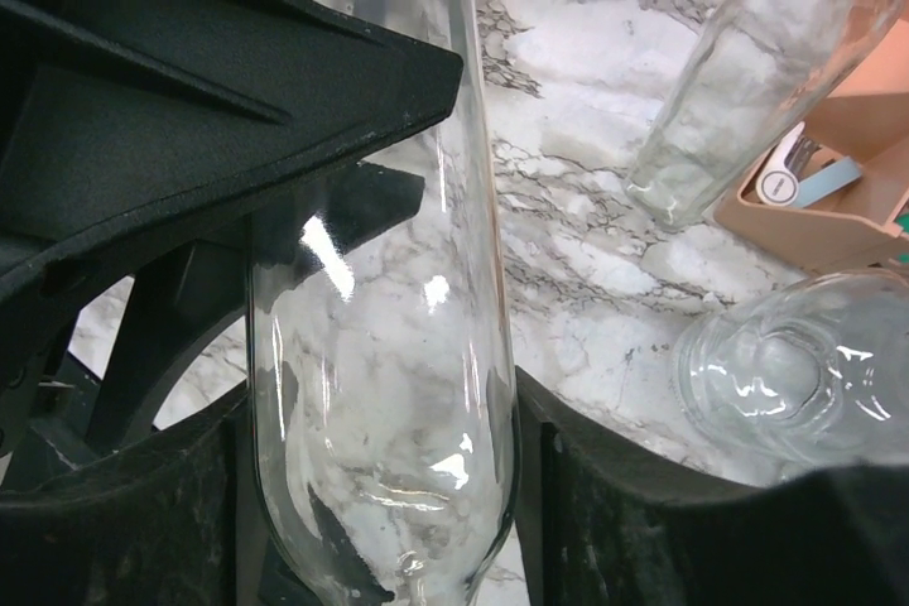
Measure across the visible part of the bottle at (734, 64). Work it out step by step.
Physical size ≈ 5.5 cm
Edge pixels: (703, 32), (793, 126)
Size in the image = sqrt((793 - 703)^2 + (126 - 32)^2) = 130 px
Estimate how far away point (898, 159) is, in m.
0.310
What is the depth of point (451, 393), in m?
0.112
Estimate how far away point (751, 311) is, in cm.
28.5
